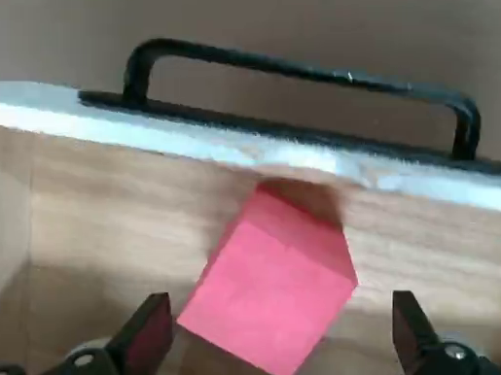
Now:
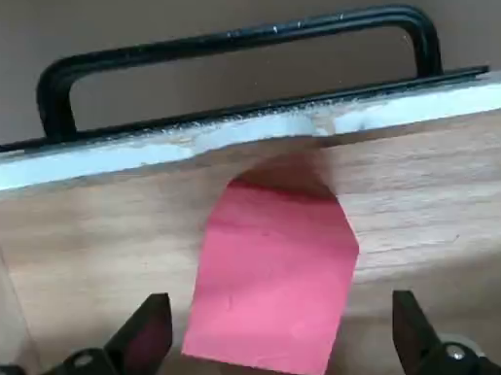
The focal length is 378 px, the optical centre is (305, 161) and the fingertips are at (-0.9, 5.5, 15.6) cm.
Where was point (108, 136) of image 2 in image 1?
[179, 119]
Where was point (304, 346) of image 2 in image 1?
[284, 350]
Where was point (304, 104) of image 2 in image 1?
[354, 149]
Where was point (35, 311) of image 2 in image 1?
[41, 237]
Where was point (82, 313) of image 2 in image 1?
[82, 252]
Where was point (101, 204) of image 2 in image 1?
[136, 165]
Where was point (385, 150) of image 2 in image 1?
[399, 201]
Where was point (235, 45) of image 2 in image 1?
[306, 76]
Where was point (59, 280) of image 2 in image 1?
[73, 217]
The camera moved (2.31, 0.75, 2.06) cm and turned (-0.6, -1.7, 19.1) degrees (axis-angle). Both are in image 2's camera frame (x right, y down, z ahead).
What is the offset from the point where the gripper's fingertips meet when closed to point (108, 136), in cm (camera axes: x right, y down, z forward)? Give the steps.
Match in image 1: (179, 119)
Lens distortion: small
With the camera's turn undone = (179, 119) rotated by (0.6, 1.7, -19.1) degrees = (184, 157)
Disparity in x = 184 - 108 = 76 px
Pixels from centre = 184 - 305 = -121 px
Depth = (focal length · move right - pixels from centre · move ahead) / disparity = (378 · 2.31 - (-121) · 2.06) / 76 = (873.18 - (-249.26)) / 76 = 1122.44 / 76 = 14.8 cm
Right of the camera = (x - centre x) · depth / focal length = (108 - 305) · 14.8 / 378 = -7.7 cm
Down from the camera = (y - centre y) · depth / focal length = (136 - 161) · 14.8 / 378 = -1.0 cm
Offset = (right, down, depth) - fingertips = (-7.7, -1.0, 14.8) - (-0.9, 5.5, 15.6) = (-6.8, -6.5, -0.8) cm
Would the fingertips close on that exact spot? no
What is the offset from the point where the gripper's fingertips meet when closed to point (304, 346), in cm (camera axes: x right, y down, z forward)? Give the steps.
Match in image 1: (284, 350)
Lens distortion: small
With the camera's turn undone = (284, 350) rotated by (0.6, 1.7, -19.1) degrees = (357, 340)
Disparity in x = 357 - 304 = 53 px
Pixels from centre = 357 - 305 = 52 px
Depth = (focal length · move right - pixels from centre · move ahead) / disparity = (378 · 2.31 - 52 · 2.06) / 53 = (873.18 - 107.12) / 53 = 766.06 / 53 = 14.5 cm
Right of the camera = (x - centre x) · depth / focal length = (304 - 305) · 14.5 / 378 = 0.0 cm
Down from the camera = (y - centre y) · depth / focal length = (346 - 161) · 14.5 / 378 = 7.1 cm
Offset = (right, down, depth) - fingertips = (0.0, 7.1, 14.5) - (-0.9, 5.5, 15.6) = (0.9, 1.6, -1.1) cm
Would the fingertips close on that exact spot? maybe
